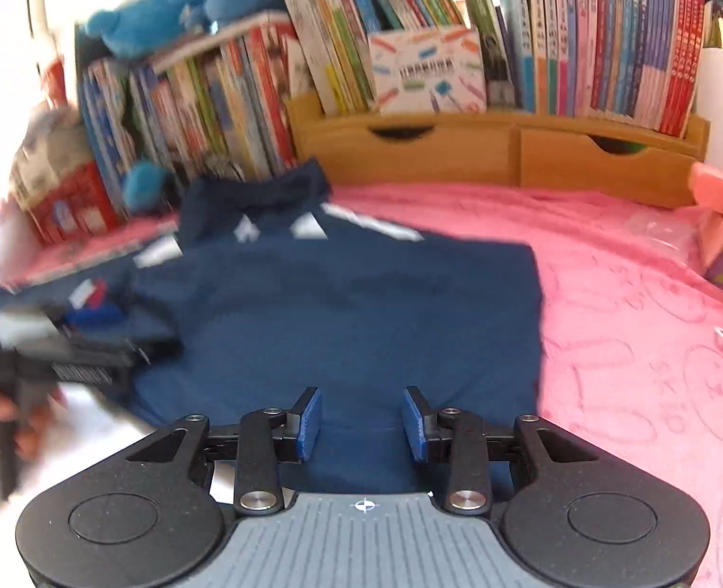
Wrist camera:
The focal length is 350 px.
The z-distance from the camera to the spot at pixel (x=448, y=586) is 1.4 in.
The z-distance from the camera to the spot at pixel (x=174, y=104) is 16.2 in.
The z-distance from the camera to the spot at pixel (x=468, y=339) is 7.4 in.
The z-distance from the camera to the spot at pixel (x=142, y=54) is 14.1 in.
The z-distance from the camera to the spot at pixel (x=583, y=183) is 12.3 in.
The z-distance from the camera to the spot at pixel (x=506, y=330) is 7.4 in.
